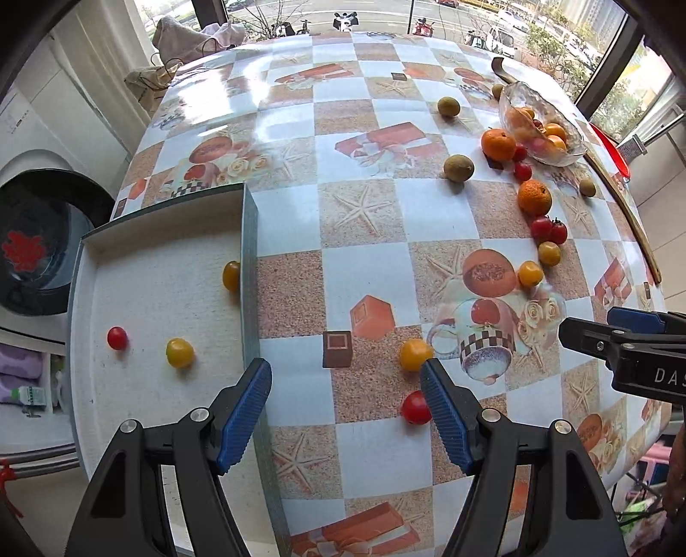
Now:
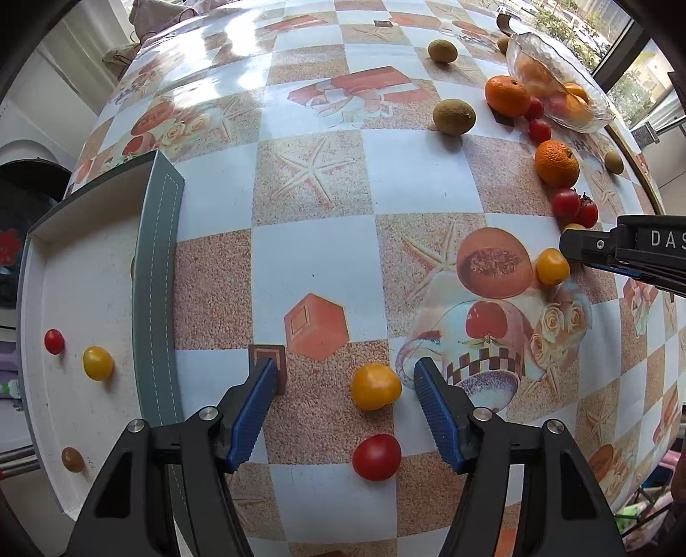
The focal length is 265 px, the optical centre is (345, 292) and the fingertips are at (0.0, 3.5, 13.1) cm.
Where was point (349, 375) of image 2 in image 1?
[396, 349]
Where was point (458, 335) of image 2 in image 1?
[467, 321]
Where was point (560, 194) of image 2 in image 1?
[536, 220]
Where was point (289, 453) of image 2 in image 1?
[352, 412]
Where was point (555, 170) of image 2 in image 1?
[532, 203]
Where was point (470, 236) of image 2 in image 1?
[471, 255]
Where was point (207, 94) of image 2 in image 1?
[262, 136]
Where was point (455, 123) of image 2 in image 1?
[459, 173]
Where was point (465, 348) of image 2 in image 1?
[472, 330]
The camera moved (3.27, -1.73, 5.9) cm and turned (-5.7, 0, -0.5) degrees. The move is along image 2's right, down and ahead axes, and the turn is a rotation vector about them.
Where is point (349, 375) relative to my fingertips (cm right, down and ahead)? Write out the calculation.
In image 1: (396, 349)
Lens distortion: small
With the camera's turn undone = (396, 349) rotated by (5.7, 0, 0.5) degrees = (395, 322)
Disparity in y = 322 − 375 = -53 px
Pixels from centre = 322 − 292 = 30 px
Depth = (focal length × move down − pixels from centre × move ahead) ÷ disparity = (265 × (-1.73) − 30 × 5.9) ÷ (-53) = (-458.45 − 177) ÷ (-53) = -635.45 ÷ (-53) = 12.0 cm
Right of the camera = (x − centre x) × depth ÷ focal length = (349 − 345) × 12.0 ÷ 265 = 0.2 cm
Down from the camera = (y − centre y) × depth ÷ focal length = (375 − 292) × 12.0 ÷ 265 = 3.8 cm
From the fingertips = (right, down, depth) − fingertips = (0.2, 3.8, 12.0) − (0.0, 3.5, 13.1) = (0.2, 0.3, -1.1) cm
Would the fingertips close on that exact spot? yes
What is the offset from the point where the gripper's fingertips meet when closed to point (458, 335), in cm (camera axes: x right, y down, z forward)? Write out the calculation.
In image 1: (467, 321)
Lens distortion: small
With the camera's turn undone = (467, 321) rotated by (5.7, 0, 0.5) degrees = (466, 296)
Disparity in y = 296 − 335 = -39 px
Pixels from centre = 296 − 292 = 4 px
Depth = (focal length × move down − pixels from centre × move ahead) ÷ disparity = (265 × (-1.73) − 4 × 5.9) ÷ (-39) = (-458.45 − 23.6) ÷ (-39) = -482.05 ÷ (-39) = 12.4 cm
Right of the camera ≈ 5.7 cm
Down from the camera ≈ 2.1 cm
From the fingertips = (right, down, depth) − fingertips = (5.7, 2.1, 12.4) − (0.0, 3.5, 13.1) = (5.7, -1.4, -0.7) cm
Would the fingertips close on that exact spot? no
